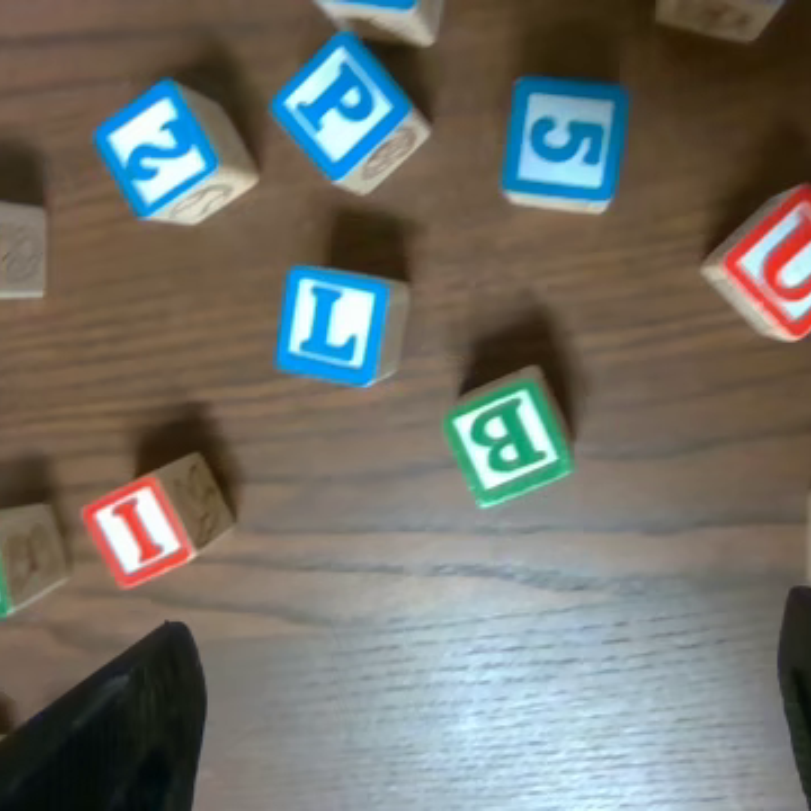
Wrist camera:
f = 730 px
| TCP to the red-lettered cube at x=794, y=262 along tool axis (mm) | 117 |
| L/R of the red-lettered cube at x=794, y=262 w.r.t. gripper | right |
| Fingers up or down in cam image for the red-lettered cube at x=794, y=262 | up |
